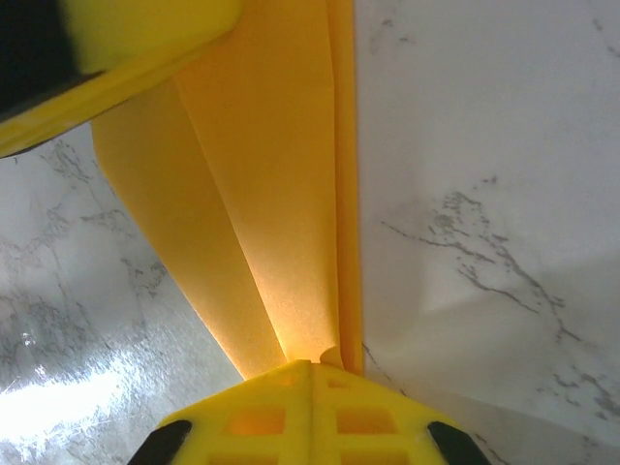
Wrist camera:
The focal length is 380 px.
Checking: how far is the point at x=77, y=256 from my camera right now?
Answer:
15.1 centimetres.
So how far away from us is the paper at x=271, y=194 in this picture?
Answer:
9.4 centimetres.
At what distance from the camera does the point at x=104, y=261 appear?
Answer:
14.1 centimetres.
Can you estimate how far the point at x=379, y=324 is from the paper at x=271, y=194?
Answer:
4.0 centimetres.
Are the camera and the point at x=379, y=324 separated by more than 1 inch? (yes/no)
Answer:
Yes.
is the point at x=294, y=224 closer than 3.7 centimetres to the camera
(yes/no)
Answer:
No.
